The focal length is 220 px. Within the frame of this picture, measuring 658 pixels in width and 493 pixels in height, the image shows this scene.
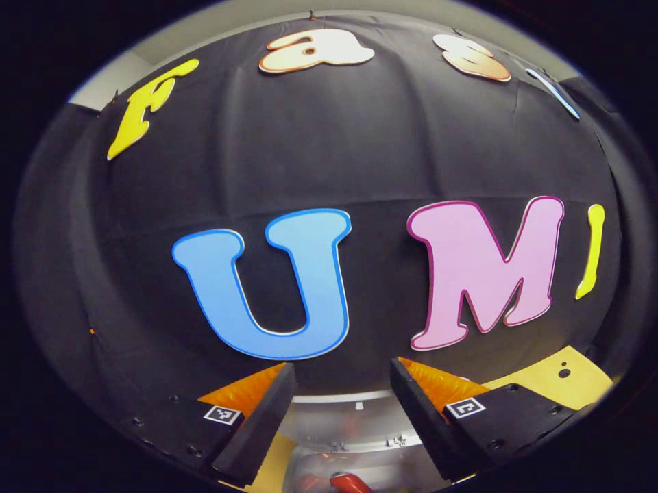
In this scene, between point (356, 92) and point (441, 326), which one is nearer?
point (356, 92)

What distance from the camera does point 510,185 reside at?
0.29 meters

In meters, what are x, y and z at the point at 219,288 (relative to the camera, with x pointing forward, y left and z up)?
(0.355, 0.198, -0.084)

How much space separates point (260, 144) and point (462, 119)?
369 mm

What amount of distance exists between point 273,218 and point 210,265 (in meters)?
0.15

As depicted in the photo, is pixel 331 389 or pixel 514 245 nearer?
pixel 514 245

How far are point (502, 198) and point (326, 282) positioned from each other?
14.08 inches

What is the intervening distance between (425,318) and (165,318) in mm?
579

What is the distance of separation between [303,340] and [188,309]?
0.26 meters

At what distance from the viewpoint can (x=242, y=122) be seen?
31.4 cm

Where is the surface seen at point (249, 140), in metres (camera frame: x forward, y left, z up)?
(0.318, 0.139, 0.207)

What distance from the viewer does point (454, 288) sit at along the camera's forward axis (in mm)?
326

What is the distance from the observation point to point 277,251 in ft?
1.11

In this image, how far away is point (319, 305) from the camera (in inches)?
13.74

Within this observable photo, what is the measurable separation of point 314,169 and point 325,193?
0.05 meters

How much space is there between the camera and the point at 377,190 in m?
0.32

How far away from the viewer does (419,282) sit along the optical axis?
0.33 m

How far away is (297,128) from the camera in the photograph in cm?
31.2

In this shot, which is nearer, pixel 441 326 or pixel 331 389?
pixel 441 326

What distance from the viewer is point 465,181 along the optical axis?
0.30 m

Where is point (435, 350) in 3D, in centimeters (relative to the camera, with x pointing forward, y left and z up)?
(35.9, -21.4, -24.0)
